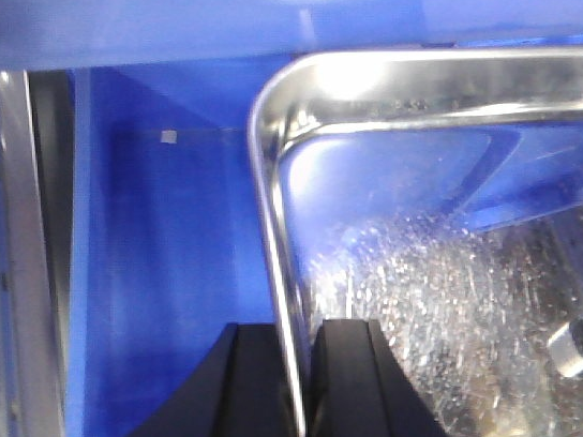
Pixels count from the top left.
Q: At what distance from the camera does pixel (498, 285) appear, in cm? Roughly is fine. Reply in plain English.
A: Pixel (498, 285) has a depth from the camera of 18 cm.
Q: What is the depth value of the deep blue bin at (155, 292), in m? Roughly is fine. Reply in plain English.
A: The distance from the camera to the deep blue bin at (155, 292) is 0.65 m.
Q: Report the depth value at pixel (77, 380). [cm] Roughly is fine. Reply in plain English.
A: From the lens, pixel (77, 380) is about 38 cm away.
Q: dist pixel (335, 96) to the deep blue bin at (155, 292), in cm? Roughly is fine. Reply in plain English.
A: The actual distance between pixel (335, 96) and the deep blue bin at (155, 292) is close to 55 cm.
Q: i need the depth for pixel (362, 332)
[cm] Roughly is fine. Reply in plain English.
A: Pixel (362, 332) sits 10 cm from the camera.
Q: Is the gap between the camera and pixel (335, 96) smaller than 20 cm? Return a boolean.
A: True
